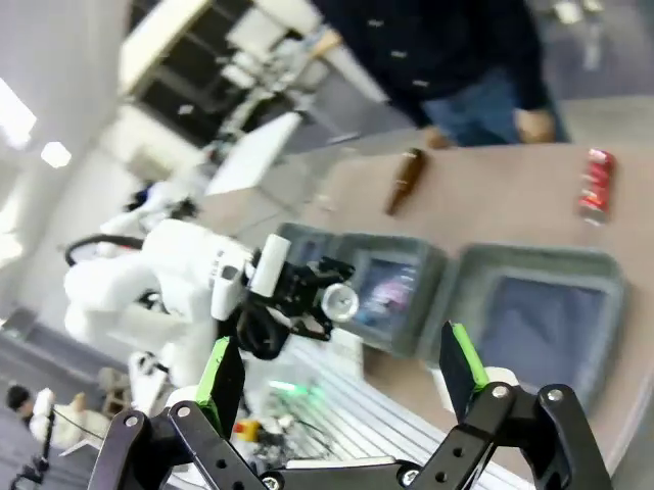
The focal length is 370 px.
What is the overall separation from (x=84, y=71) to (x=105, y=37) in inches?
17.15

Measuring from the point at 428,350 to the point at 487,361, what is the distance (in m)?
0.104

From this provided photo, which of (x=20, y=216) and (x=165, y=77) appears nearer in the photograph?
(x=20, y=216)

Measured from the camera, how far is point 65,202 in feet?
16.774

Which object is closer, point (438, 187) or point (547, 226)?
point (547, 226)

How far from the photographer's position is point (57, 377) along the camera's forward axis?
3.959 metres

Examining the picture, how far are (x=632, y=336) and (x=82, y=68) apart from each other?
4.392 meters

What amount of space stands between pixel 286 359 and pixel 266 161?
132.3 centimetres

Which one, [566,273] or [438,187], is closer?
[566,273]

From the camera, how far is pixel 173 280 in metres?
0.554

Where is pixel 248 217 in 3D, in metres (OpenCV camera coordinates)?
(-0.476, -0.209, 2.211)

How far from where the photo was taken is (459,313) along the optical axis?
23.93 inches

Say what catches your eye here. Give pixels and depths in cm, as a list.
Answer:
- person (450,61): 73.3 cm
- basket (531,260): 51.8 cm

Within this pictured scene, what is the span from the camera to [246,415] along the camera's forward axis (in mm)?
1172

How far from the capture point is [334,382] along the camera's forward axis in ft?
3.351

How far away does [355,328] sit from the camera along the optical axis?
0.842m

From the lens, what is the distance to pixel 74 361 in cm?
468.1

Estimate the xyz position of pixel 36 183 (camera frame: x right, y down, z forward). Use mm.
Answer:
(-3403, -810, 3338)
